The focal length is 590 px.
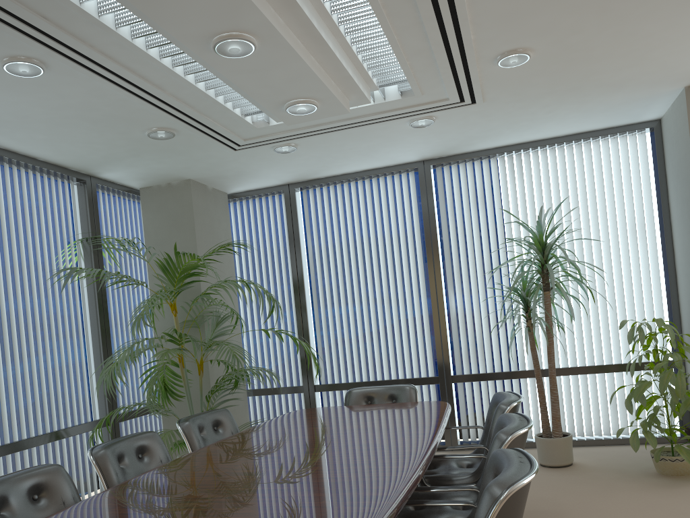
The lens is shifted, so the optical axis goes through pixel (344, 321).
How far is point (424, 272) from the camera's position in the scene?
6.38 m

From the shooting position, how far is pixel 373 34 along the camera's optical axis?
11.4 feet

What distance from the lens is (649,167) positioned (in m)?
5.74

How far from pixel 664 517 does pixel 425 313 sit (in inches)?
123

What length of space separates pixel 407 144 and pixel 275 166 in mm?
1312

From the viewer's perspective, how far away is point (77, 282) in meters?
5.48

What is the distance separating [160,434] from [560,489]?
3.14 m

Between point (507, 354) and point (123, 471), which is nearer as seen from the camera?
point (123, 471)

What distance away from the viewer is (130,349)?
4650 mm

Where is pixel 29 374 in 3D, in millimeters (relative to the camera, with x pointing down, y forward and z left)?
(427, 4852, 2572)

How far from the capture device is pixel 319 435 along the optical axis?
145 inches

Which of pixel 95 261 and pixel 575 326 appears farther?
pixel 575 326

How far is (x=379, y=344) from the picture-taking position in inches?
257

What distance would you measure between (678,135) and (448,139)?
1.94m

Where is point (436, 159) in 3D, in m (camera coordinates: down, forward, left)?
(-1.68, 6.16, -0.95)

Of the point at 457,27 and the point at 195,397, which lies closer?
the point at 457,27

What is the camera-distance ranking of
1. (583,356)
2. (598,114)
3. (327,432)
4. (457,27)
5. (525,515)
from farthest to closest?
(583,356) > (598,114) > (525,515) > (327,432) > (457,27)

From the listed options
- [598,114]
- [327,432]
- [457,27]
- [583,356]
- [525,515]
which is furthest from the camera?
[583,356]

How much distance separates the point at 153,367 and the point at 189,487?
9.78 feet

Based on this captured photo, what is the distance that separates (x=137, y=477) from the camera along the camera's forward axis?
3.04 m

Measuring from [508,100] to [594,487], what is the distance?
3.06 metres

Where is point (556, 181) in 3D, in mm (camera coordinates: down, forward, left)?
(-1401, 5931, -2109)

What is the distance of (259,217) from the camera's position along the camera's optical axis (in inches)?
269
